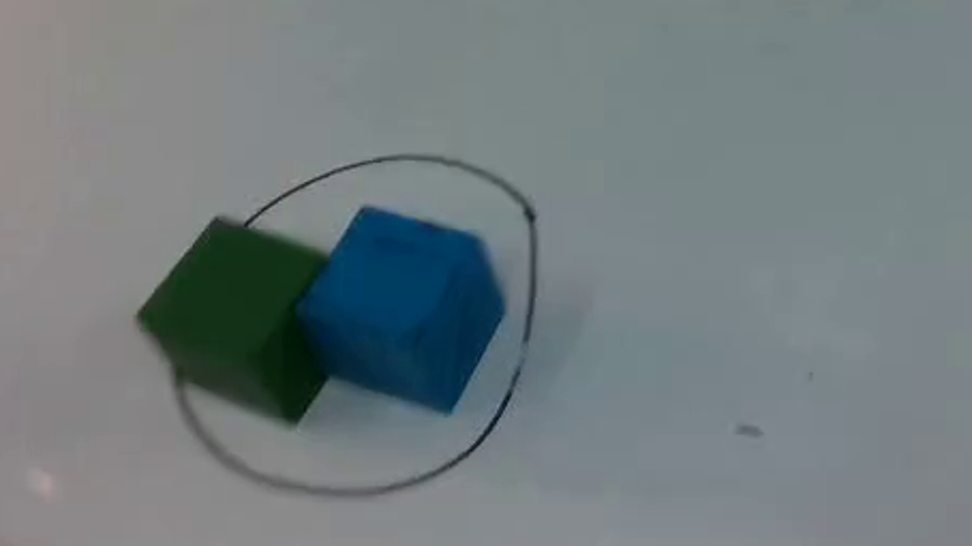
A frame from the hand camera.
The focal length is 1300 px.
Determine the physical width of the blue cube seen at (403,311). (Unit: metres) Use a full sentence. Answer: In reality, the blue cube seen at (403,311) is 0.069 m wide.
